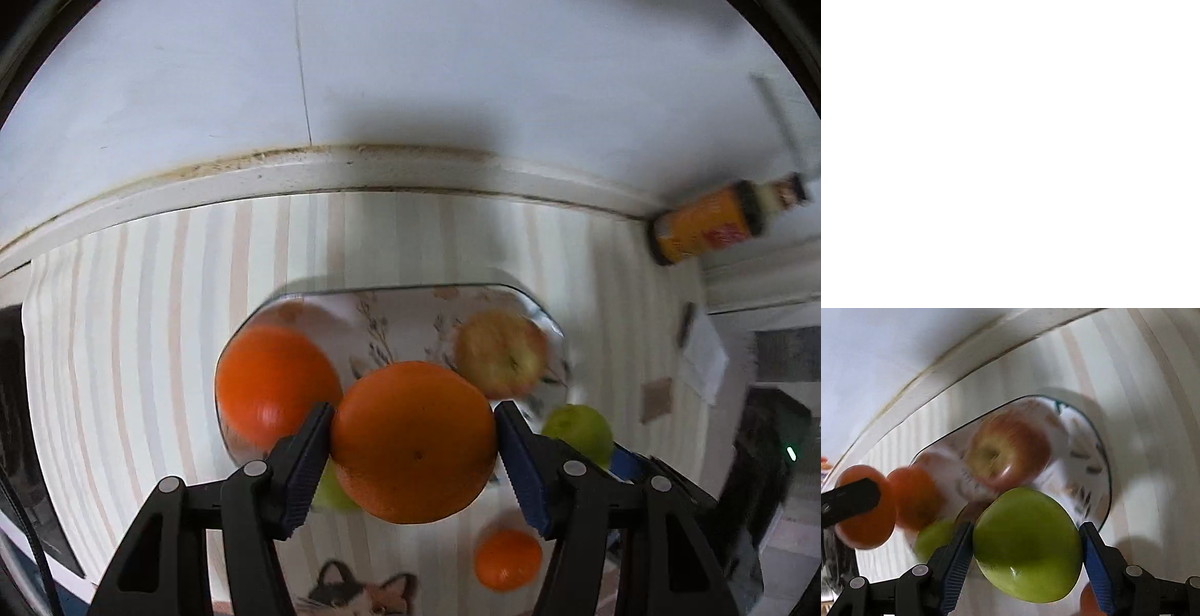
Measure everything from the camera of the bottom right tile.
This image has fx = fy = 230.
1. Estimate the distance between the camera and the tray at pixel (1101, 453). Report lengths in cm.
16.1 cm.
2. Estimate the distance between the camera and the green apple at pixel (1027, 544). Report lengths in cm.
9.4 cm.
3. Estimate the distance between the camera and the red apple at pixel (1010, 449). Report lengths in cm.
14.7 cm.
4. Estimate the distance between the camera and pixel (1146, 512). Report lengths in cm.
15.1 cm.
